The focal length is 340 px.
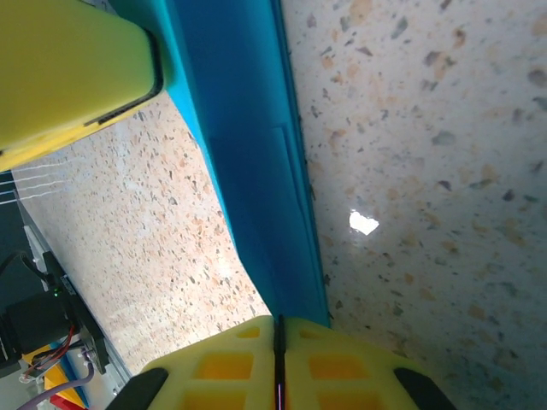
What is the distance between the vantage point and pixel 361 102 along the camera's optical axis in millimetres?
67

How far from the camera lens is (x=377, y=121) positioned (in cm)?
6.6

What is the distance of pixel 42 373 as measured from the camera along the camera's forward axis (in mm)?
399

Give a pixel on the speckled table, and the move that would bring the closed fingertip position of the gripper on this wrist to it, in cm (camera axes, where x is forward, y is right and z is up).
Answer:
(410, 128), offset (-3.2, 2.4, 4.9)

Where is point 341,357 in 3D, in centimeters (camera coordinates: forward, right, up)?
(6.9, 1.4, -3.1)

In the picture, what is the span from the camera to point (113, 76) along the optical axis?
0.240 feet

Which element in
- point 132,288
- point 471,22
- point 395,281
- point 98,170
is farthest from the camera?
point 132,288

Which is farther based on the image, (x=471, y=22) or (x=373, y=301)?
(x=373, y=301)

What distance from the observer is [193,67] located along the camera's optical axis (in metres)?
0.08

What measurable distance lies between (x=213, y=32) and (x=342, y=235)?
0.06 m

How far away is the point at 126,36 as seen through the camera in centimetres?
7.3

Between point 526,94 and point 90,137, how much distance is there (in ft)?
0.69

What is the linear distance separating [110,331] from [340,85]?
343 millimetres

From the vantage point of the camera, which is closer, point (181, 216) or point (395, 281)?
point (395, 281)

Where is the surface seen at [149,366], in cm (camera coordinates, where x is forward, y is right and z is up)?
(6.5, -2.4, -3.1)

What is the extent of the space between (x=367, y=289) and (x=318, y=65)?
0.05 metres

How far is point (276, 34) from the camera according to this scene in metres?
0.07

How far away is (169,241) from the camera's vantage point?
0.513 feet
